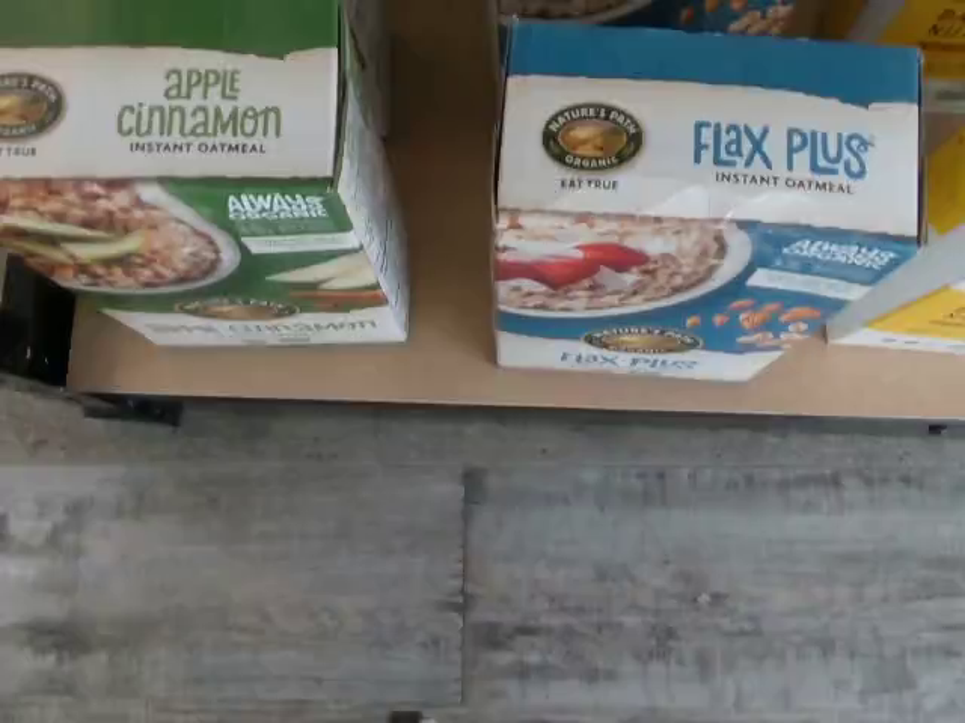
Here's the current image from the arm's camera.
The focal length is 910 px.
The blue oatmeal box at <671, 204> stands 20.6 cm high.
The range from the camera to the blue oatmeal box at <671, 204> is 26.2 cm.
